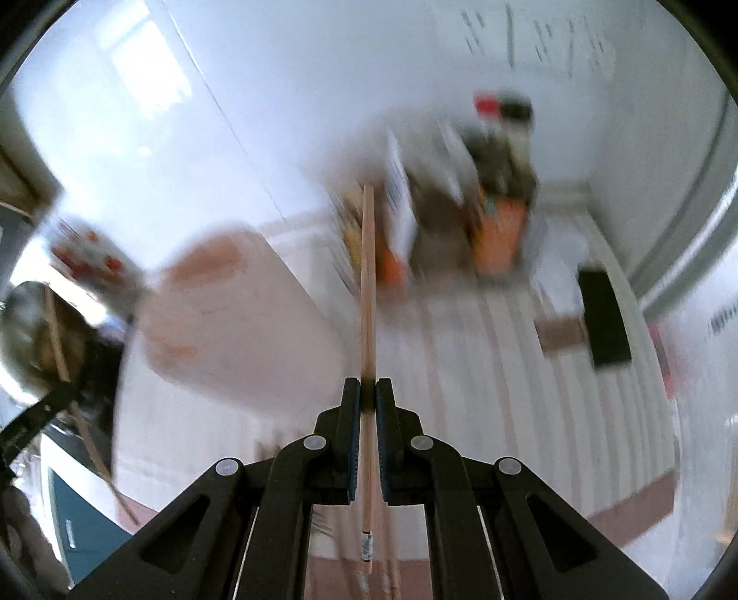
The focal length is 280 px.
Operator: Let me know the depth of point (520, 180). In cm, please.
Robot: approx. 21.1 cm
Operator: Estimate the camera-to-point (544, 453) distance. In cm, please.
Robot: approx. 24.3 cm
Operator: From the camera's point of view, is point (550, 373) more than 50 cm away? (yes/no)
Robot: no
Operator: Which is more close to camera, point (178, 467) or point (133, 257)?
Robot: point (178, 467)
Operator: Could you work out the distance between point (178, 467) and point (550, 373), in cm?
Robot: approx. 53.9 cm
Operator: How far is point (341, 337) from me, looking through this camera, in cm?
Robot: approx. 35.5 cm
